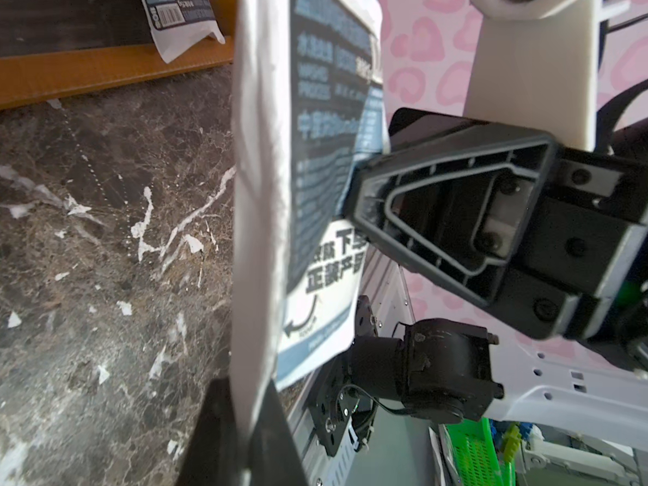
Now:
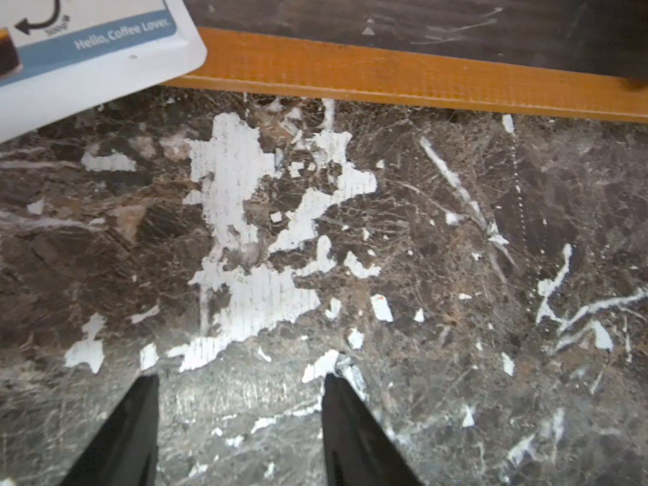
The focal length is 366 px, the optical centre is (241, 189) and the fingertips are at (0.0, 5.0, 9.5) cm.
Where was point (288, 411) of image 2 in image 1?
out of view
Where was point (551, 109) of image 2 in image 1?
[79, 88]
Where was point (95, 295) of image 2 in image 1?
out of view
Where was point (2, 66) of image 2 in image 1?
out of view
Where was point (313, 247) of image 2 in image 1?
out of view
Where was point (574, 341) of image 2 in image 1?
[175, 258]
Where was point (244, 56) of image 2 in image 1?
out of view
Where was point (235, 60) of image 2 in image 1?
out of view
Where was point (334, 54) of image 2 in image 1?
out of view
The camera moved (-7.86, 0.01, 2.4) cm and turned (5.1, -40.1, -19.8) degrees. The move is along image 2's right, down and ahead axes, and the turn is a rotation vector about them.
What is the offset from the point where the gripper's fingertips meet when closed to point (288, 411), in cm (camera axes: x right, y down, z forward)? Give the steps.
In image 1: out of view, so can't triangulate
Depth by eye ≈ 16.4 cm
Right of the camera ≈ 2.2 cm
Down from the camera ≈ 9.3 cm
From the fingertips = (right, down, depth) − fingertips = (2.2, 9.3, 16.4) − (0.0, 5.0, 9.5) = (2.2, 4.3, 6.9) cm
Between the fingers? no
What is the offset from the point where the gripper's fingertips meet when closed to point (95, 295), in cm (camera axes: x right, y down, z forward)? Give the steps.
In image 1: out of view, so can't triangulate
Depth by eye ≈ 14.6 cm
Right of the camera ≈ -5.8 cm
Down from the camera ≈ 3.9 cm
From the fingertips = (right, down, depth) − fingertips = (-5.8, 3.9, 14.6) − (0.0, 5.0, 9.5) = (-5.8, -1.1, 5.1) cm
Between the fingers? no
